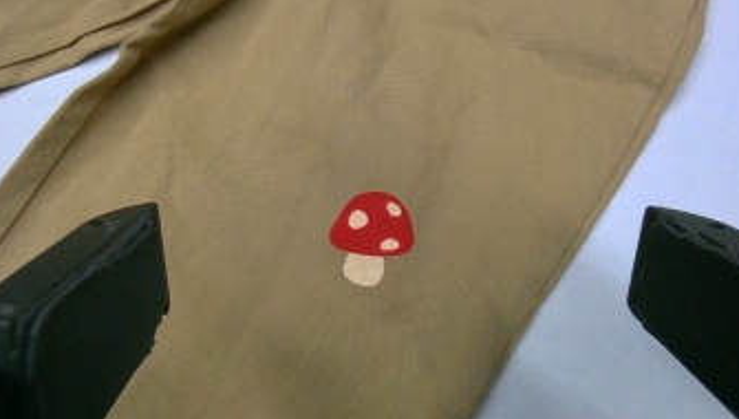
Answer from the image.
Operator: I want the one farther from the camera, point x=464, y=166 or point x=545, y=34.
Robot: point x=545, y=34
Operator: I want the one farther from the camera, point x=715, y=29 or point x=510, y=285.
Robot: point x=715, y=29
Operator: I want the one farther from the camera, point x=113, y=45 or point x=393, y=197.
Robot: point x=113, y=45
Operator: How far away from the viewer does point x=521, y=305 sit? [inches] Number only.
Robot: 5.1
